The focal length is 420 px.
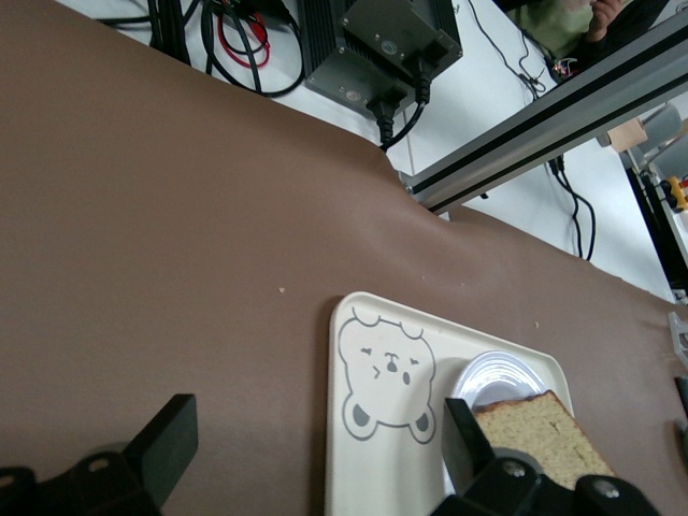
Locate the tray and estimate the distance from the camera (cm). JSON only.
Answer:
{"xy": [371, 473], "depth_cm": 30.0}

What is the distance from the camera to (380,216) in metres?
0.407

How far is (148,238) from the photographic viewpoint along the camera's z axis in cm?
25.3

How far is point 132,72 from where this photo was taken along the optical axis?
285 mm

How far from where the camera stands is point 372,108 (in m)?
0.458

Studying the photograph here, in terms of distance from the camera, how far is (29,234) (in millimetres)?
213

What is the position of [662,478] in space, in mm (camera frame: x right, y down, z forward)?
(506, 347, 665)

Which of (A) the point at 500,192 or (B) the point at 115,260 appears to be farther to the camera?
(A) the point at 500,192

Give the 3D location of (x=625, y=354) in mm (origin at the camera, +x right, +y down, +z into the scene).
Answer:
(509, 168, 757)

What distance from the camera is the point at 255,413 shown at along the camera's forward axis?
0.260m

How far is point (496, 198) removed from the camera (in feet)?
2.060

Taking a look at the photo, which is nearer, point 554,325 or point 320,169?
point 320,169

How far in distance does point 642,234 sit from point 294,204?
1.295 metres

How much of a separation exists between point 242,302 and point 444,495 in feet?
0.754

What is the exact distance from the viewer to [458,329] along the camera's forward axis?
1.372 ft

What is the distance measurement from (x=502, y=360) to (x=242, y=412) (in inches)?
10.41

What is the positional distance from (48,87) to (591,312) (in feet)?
2.572

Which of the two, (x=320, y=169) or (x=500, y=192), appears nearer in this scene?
(x=320, y=169)
